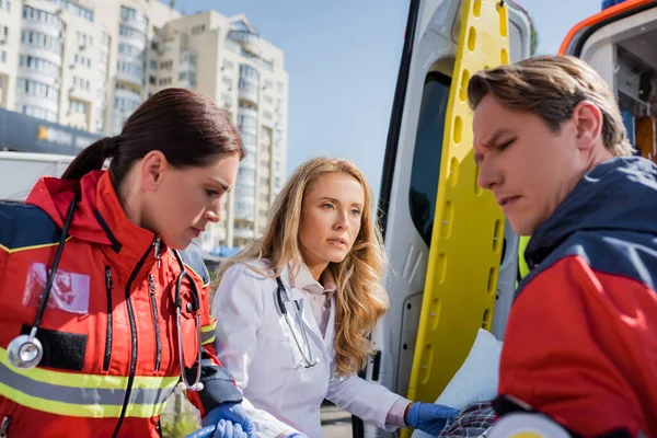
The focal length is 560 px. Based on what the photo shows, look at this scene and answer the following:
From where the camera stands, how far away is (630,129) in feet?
12.3

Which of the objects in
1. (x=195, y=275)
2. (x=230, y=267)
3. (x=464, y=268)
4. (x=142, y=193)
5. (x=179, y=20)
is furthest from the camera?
(x=179, y=20)

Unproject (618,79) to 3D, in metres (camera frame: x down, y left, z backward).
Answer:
(-0.91, -1.88, -3.64)

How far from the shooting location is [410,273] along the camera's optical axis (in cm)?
292

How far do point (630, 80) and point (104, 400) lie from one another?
378 cm

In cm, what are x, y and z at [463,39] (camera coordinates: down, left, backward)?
(-92, -70, -289)

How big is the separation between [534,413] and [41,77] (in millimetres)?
42073

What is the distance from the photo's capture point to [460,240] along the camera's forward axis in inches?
116

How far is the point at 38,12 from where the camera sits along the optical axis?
3716cm

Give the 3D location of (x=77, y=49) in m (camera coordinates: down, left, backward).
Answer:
(-12.24, 18.19, -40.59)

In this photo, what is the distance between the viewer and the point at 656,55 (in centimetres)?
376

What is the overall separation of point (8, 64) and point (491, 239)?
39806mm

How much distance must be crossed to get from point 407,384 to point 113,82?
154 ft

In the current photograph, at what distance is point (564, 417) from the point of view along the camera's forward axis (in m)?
0.92

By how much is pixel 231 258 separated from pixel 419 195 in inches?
44.5

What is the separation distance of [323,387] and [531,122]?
4.87 feet

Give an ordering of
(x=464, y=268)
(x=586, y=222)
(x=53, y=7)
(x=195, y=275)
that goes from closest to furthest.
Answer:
(x=586, y=222), (x=195, y=275), (x=464, y=268), (x=53, y=7)

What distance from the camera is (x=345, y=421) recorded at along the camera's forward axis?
640cm

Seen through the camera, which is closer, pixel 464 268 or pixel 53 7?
pixel 464 268

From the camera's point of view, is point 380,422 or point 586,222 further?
point 380,422

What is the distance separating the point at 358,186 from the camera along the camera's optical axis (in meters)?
2.50

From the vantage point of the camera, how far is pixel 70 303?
1388 mm

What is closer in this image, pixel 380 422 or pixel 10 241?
pixel 10 241
